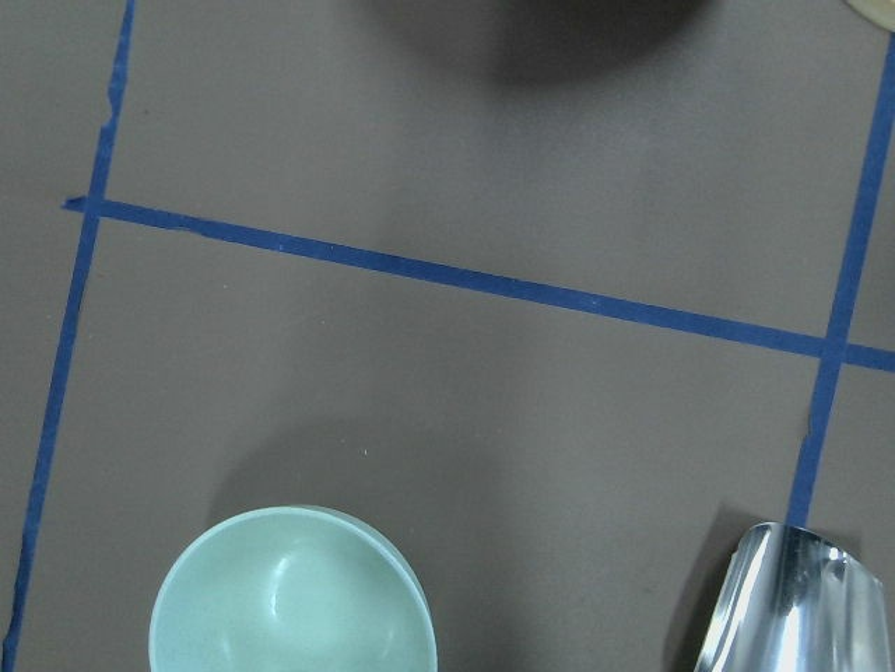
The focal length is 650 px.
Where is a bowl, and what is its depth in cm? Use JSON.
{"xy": [297, 588], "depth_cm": 34.9}
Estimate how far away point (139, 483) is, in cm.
36.5
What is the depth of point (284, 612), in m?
0.349
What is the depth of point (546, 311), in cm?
33.5
